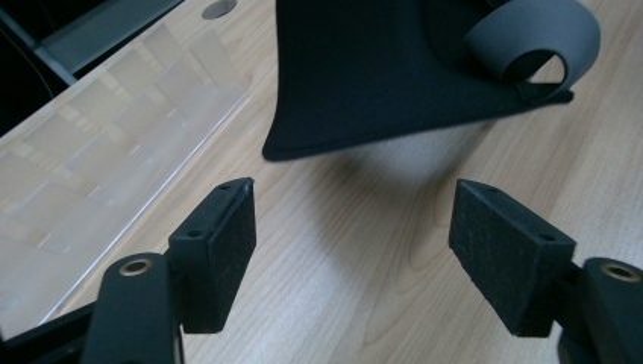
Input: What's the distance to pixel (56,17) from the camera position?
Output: It's roughly 146.5 centimetres from the lens.
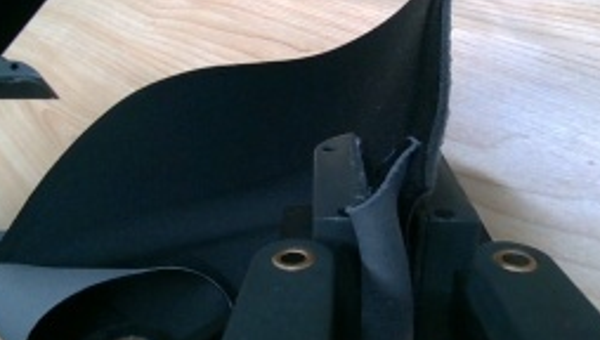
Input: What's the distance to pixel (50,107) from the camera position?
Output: It's roughly 42.3 centimetres from the lens.
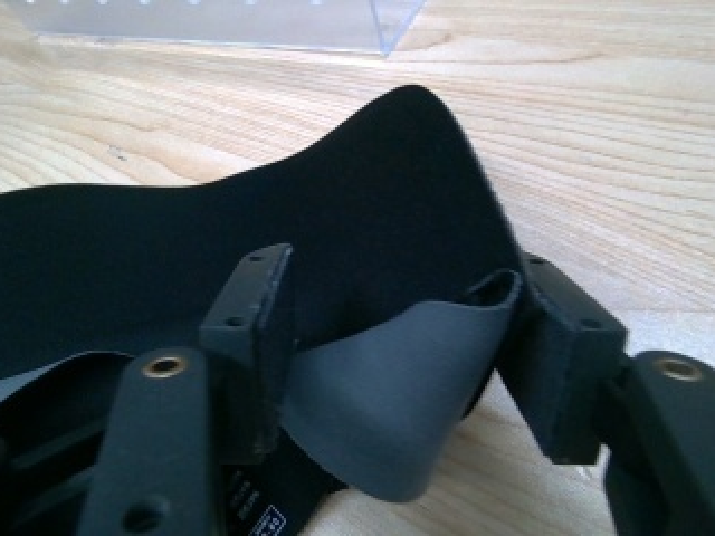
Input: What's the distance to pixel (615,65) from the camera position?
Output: It's roughly 18.1 centimetres from the lens.
